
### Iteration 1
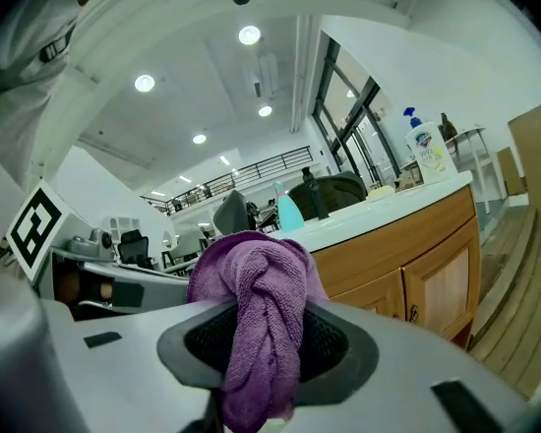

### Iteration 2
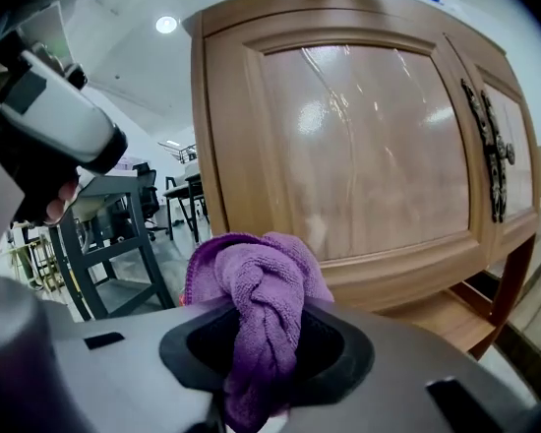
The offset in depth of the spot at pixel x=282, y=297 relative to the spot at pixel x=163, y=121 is -5.00 meters.
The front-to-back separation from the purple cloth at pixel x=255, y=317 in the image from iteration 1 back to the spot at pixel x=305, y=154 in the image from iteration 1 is 6.09 meters.
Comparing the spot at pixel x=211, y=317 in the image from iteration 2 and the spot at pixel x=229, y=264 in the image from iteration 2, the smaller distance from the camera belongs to the spot at pixel x=211, y=317 in the image from iteration 2.
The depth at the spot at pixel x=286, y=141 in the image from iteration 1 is 6.18 meters.
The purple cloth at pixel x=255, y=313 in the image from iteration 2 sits 0.07 meters from the camera.
